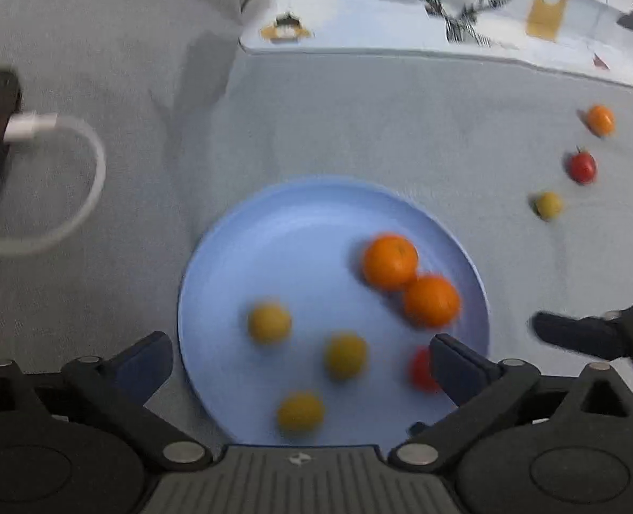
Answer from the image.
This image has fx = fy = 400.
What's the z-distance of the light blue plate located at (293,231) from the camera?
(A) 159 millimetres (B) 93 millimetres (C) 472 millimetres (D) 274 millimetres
D
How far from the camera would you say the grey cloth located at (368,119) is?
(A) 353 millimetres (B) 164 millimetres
A
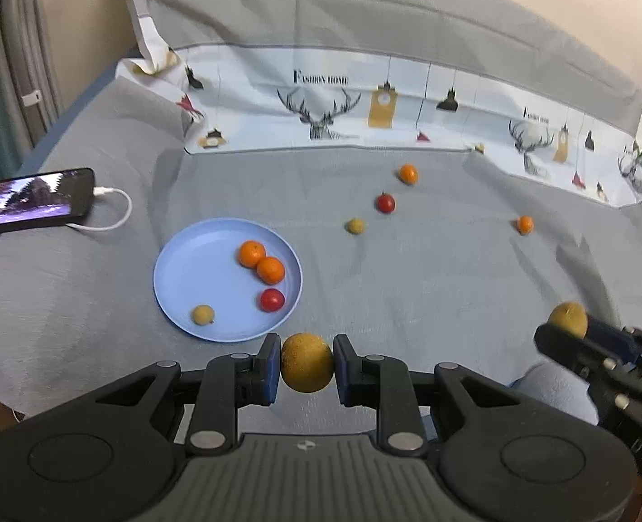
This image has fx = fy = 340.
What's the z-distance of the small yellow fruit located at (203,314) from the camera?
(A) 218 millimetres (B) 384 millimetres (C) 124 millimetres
B
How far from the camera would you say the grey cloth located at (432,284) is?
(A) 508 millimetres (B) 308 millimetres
A
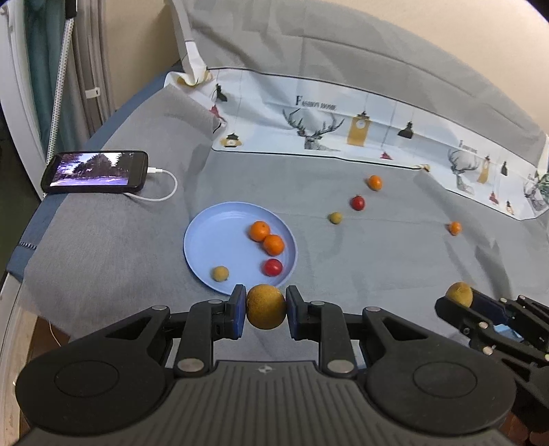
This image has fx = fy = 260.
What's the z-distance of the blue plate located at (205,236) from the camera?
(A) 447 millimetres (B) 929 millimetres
A
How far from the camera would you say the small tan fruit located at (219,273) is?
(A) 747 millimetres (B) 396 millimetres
B
